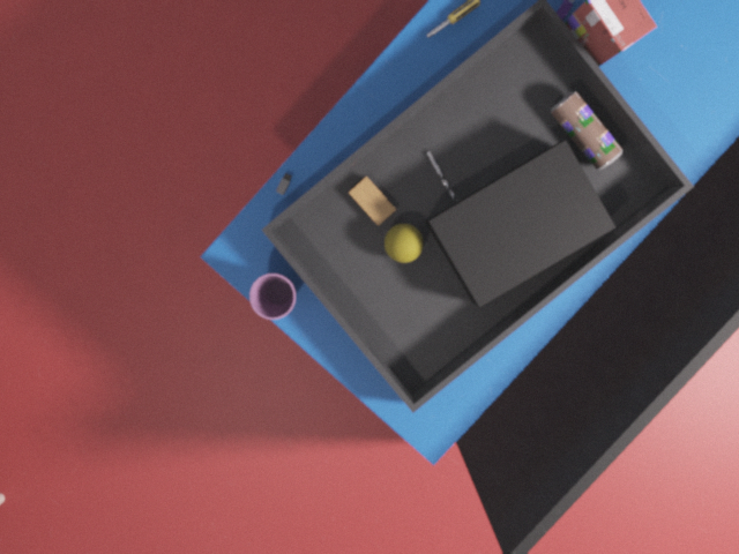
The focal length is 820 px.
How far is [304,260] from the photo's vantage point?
144.6 centimetres

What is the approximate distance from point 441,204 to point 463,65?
240mm

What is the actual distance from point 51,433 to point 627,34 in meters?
1.654

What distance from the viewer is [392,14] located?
6.672 ft

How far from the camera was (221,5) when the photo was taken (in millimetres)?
2030

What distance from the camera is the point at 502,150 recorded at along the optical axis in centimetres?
143.6

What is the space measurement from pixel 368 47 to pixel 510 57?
685 mm

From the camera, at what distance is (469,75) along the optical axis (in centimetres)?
142.8

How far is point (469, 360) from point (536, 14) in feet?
1.960

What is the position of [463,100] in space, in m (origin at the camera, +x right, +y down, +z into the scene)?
(0.163, -0.305, 1.431)

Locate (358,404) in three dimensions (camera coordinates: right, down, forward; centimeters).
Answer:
(-2.8, 32.4, 209.3)

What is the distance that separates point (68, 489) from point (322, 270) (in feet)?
3.612

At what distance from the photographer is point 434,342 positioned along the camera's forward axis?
4.778 feet

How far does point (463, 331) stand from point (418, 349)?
85mm

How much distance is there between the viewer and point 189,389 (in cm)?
208.8

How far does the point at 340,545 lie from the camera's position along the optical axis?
2115 mm

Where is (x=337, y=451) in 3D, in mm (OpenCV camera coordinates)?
(-81, 446, 2100)

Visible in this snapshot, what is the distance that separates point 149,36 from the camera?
80.06 inches
